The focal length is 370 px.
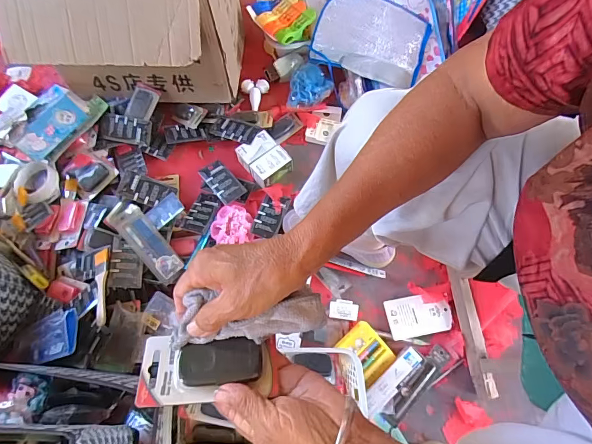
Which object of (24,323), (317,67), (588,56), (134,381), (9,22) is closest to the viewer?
(588,56)

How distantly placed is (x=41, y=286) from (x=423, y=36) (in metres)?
0.98

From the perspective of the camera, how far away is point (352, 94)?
0.87 m

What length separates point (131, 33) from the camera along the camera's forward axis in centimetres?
64.8

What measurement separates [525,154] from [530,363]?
0.25m

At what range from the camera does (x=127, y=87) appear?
840 mm

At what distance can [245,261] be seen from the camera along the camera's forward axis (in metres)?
0.27

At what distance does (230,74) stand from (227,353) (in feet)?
2.29

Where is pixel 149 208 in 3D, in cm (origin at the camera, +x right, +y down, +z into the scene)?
(-30.8, -2.8, 77.7)

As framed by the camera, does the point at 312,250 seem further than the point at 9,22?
No

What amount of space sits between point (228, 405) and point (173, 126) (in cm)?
71.7

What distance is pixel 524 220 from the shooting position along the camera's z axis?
275 mm

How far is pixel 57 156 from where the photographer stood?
2.697ft

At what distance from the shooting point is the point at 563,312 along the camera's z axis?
0.24 m

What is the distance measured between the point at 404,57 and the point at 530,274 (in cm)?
73.4

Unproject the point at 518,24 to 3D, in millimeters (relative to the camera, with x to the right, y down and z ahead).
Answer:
(139, -123, 230)

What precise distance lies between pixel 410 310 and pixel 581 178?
1.800 feet

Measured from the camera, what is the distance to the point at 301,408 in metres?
0.27

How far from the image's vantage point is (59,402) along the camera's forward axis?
0.57 metres

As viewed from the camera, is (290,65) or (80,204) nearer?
(80,204)

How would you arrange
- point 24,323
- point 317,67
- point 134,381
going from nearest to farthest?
point 134,381 < point 24,323 < point 317,67

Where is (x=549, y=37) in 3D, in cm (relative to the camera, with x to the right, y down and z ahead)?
(14.6, -10.7, 21.3)

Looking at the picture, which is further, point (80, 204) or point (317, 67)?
point (317, 67)
